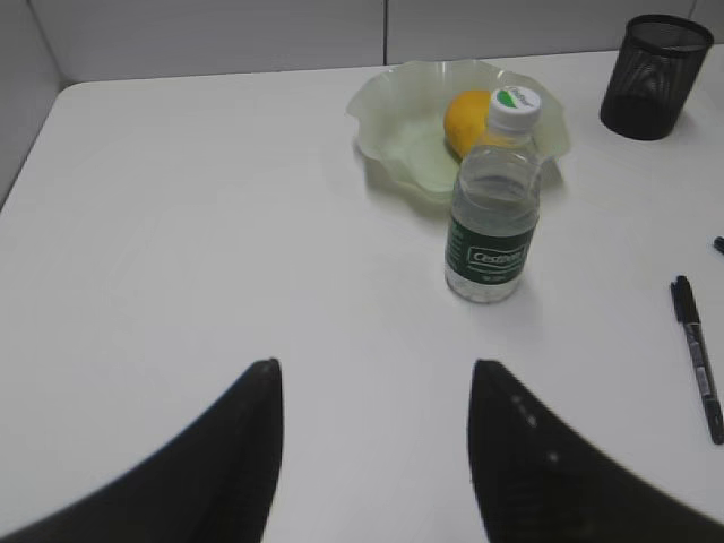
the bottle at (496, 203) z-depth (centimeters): 37.1
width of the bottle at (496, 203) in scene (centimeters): 5.7
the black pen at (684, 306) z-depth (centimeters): 43.5
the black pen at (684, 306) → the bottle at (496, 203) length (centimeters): 18.8
